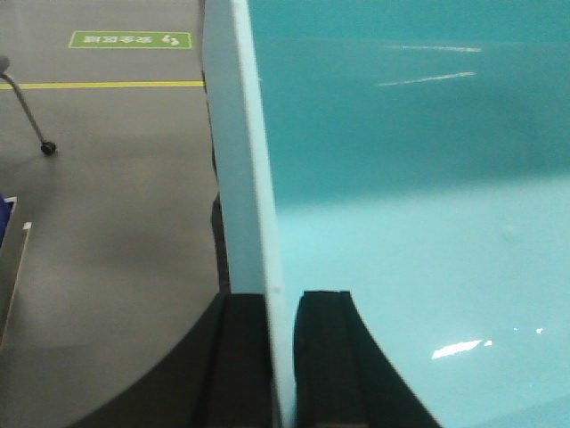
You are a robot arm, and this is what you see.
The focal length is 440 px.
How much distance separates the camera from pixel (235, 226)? Around 0.177 m
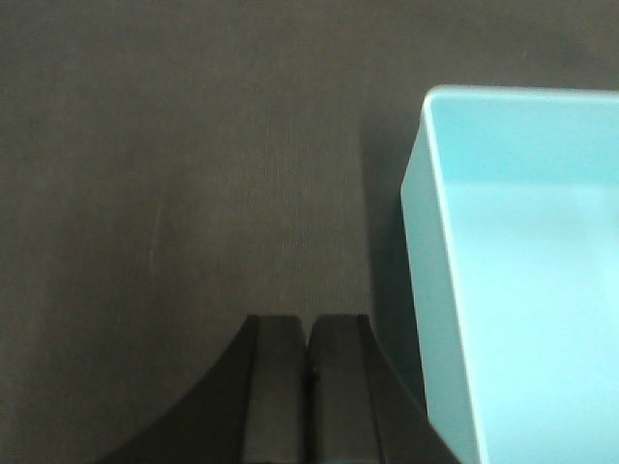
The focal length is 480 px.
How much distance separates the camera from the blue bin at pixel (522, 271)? Around 0.367 m
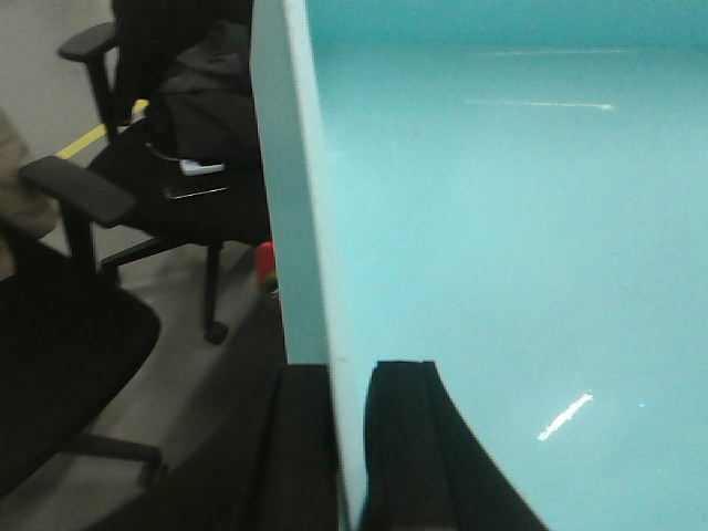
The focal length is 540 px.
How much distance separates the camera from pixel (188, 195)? Around 1.212 m
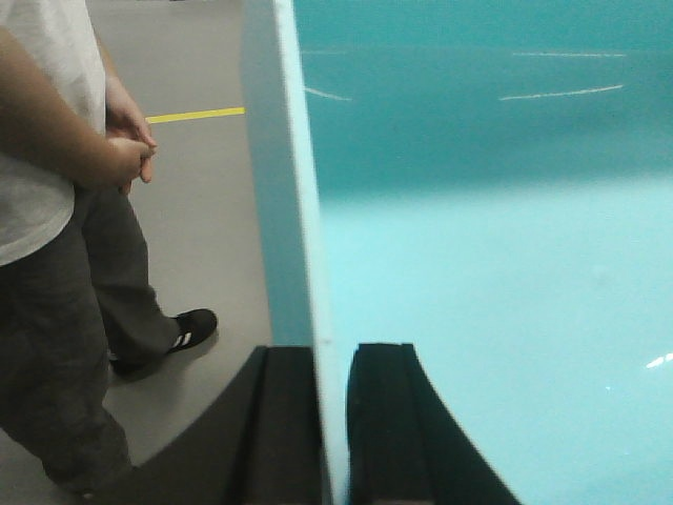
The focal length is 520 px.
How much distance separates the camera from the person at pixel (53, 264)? Around 0.658 m
